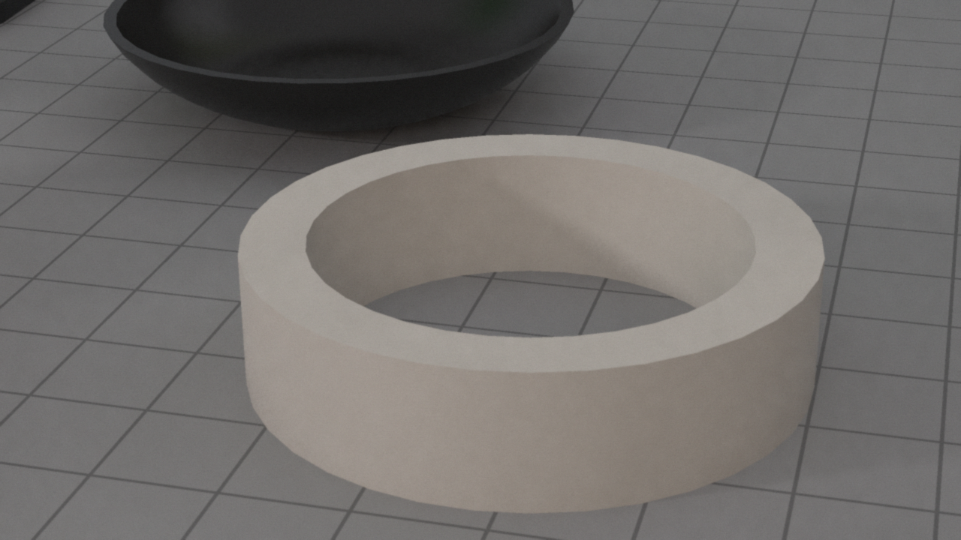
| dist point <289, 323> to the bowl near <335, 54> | 19 centimetres |
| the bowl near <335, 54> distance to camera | 46 centimetres |
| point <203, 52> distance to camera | 46 centimetres |
